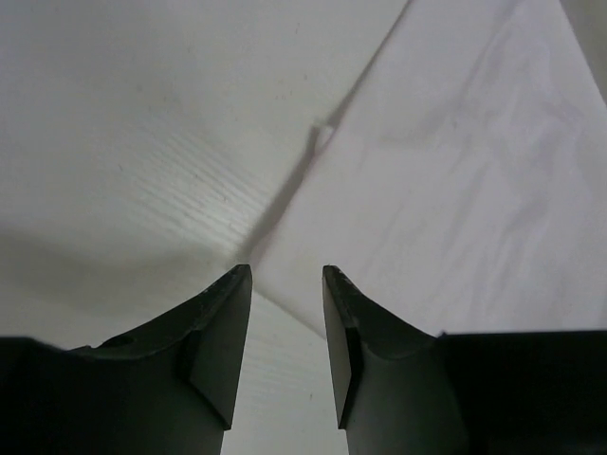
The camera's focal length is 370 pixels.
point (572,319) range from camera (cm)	45.5
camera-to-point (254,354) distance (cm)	20.2
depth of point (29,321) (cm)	14.4
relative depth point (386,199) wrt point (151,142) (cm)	8.5
